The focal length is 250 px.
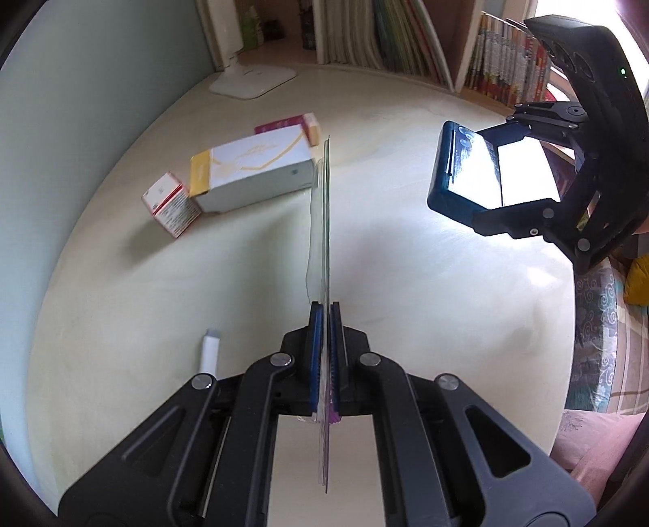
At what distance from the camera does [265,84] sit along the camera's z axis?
1.101ft

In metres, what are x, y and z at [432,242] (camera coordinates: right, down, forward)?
(0.093, -0.010, 0.206)

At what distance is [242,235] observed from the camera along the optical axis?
0.217 meters

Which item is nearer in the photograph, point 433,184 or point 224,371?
point 433,184

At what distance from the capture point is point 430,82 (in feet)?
1.115

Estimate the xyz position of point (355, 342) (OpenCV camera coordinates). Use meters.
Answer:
(0.011, 0.034, 0.092)

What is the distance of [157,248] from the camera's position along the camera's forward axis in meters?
0.217

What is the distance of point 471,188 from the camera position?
0.128 meters

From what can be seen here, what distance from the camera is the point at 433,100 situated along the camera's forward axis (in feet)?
1.027

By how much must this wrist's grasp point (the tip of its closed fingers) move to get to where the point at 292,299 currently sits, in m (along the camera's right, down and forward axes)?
(-0.026, 0.000, 0.059)

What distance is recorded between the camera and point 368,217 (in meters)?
0.220

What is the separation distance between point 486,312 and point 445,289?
45 millimetres

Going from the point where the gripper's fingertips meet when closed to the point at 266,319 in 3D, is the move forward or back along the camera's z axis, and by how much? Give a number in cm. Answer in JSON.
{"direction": "forward", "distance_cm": 5.2}

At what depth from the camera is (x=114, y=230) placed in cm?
23.3

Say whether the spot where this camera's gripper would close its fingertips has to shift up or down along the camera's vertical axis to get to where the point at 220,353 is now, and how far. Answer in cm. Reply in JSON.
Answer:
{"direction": "down", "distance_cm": 4.3}

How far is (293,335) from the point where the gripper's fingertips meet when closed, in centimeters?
3.6

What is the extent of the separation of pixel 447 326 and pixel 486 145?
0.476 ft

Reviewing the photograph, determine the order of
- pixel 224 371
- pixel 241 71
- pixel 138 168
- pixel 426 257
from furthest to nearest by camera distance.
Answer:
1. pixel 241 71
2. pixel 138 168
3. pixel 426 257
4. pixel 224 371

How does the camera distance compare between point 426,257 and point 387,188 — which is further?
point 387,188

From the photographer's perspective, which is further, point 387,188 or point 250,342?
point 387,188

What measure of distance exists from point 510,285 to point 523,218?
11.5 centimetres

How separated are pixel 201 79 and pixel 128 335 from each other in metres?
0.528

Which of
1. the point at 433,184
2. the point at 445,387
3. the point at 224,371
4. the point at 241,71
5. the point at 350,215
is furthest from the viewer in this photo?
the point at 241,71

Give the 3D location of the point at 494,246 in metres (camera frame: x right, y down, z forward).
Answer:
(0.162, -0.007, 0.201)

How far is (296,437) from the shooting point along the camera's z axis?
142mm

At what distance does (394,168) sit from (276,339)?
20.0cm

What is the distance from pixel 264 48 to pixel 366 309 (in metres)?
0.643
